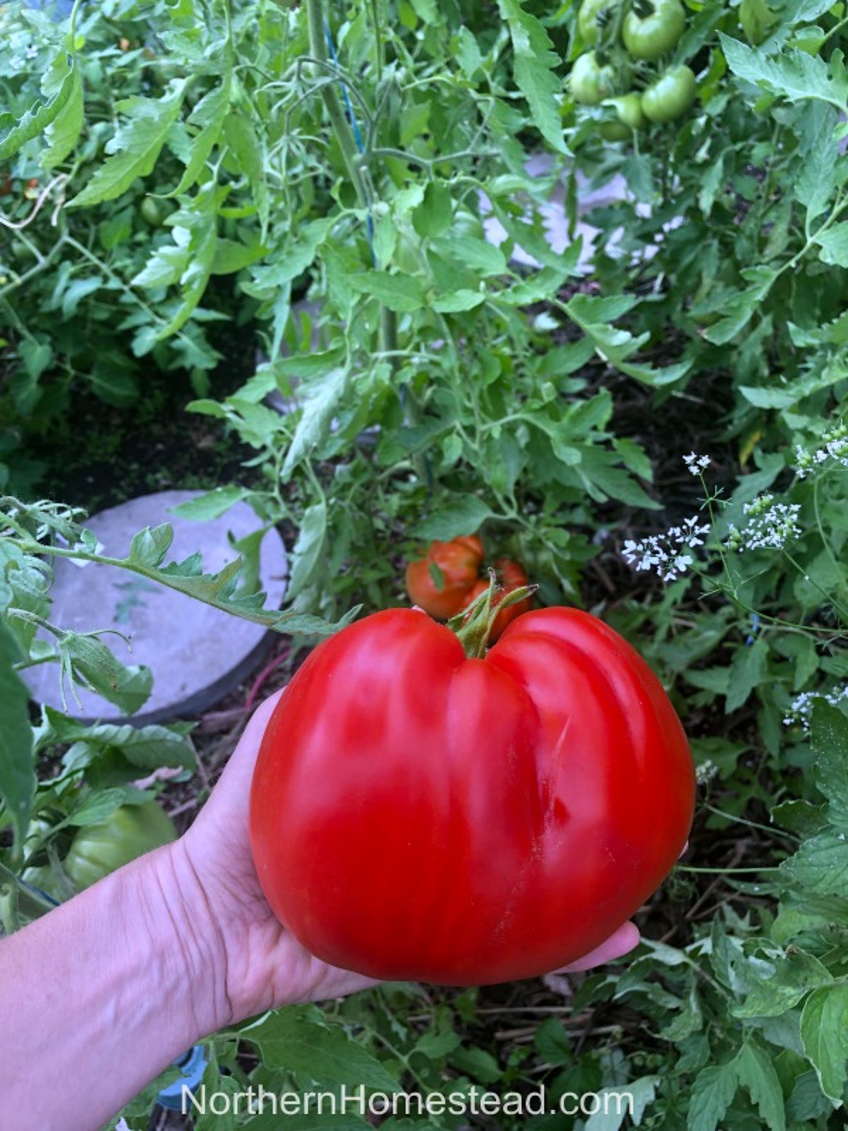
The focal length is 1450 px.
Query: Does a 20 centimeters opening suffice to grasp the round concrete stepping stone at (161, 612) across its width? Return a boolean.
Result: false
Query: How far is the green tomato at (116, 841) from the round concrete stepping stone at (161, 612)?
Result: 47.8 centimeters
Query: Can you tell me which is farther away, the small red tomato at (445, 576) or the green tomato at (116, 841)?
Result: the small red tomato
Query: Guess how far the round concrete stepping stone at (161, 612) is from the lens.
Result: 138.2 centimeters
